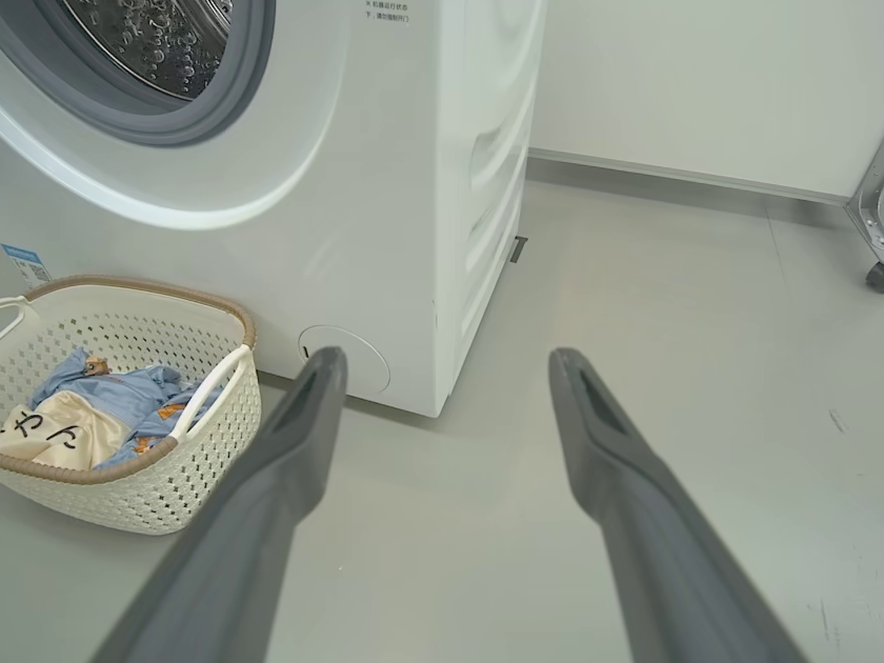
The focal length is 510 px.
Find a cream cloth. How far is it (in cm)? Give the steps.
Position in the image: (69, 436)
Edge pixels: (9, 417), (123, 441)
Size in pixels = sqrt((123 - 9)^2 + (441 - 417)^2) = 116 px
True size ≈ 11.5 cm
Distance from the camera = focal length * true size / size in pixels = 510 * 11.5 / 116 = 50.6 cm
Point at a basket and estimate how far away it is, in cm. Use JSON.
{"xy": [144, 323], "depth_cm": 61.2}
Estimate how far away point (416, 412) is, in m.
0.597
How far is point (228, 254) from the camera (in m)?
0.520
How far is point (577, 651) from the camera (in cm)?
44.1
